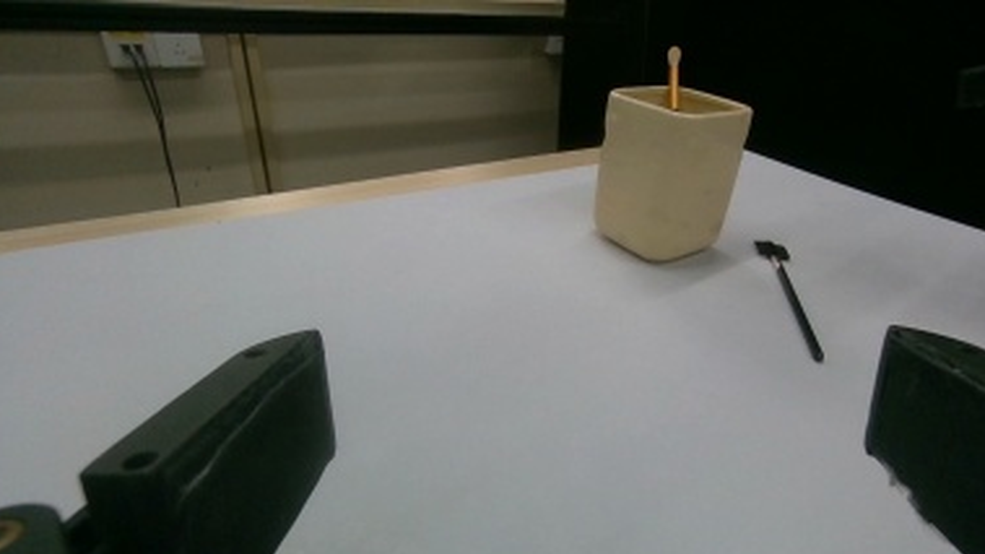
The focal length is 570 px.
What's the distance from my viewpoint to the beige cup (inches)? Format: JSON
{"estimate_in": 14.8}
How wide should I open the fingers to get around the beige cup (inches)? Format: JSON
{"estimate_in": 3.8}
